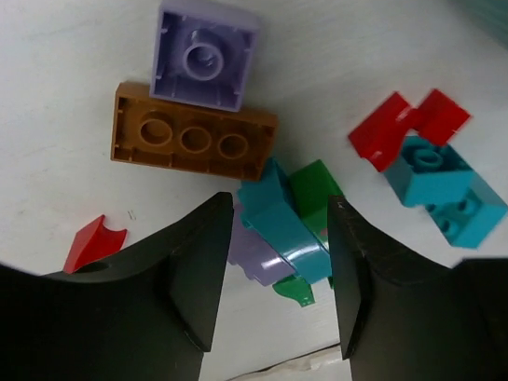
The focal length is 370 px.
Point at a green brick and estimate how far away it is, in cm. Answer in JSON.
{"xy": [313, 184], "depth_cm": 17.6}
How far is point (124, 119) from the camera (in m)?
0.146
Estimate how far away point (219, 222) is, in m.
0.126
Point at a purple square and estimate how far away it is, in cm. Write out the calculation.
Location: (206, 41)
Endpoints: (192, 103), (212, 2)
Span in the image = √((212 − 192)² + (103 − 2)²) = 103 px
True span ≈ 3.6 cm
Distance = focal length × true span / span in the image = 370 × 3.6 / 103 = 12.9 cm
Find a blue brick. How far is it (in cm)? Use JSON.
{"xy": [270, 213], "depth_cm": 15.9}
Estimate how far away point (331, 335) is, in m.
0.297
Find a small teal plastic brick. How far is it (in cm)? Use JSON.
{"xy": [430, 173], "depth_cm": 16.4}
